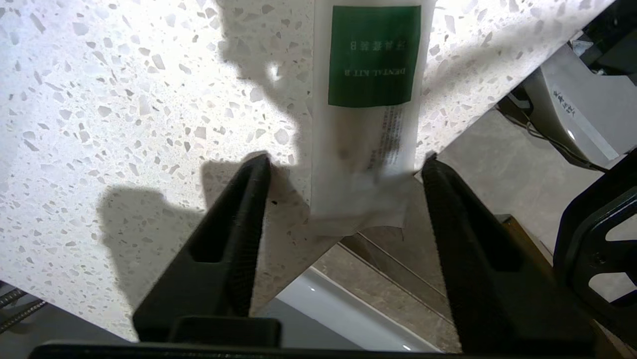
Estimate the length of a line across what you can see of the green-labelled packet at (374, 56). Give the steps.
Physical size: about 2.7 cm
Endpoints: (330, 54), (416, 58)
Size in pixels = sqrt((416 - 330)^2 + (58 - 54)^2) = 86 px
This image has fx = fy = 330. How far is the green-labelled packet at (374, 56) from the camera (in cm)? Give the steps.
Depth = focal length * physical size / size in pixels = 330 * 2.7 / 86 = 10.4 cm
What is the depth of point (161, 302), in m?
0.067
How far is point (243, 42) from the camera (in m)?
0.106
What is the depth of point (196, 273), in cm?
7.5
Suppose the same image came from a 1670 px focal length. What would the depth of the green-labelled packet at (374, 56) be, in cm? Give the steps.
Depth = focal length * physical size / size in pixels = 1670 * 2.7 / 86 = 52.4 cm
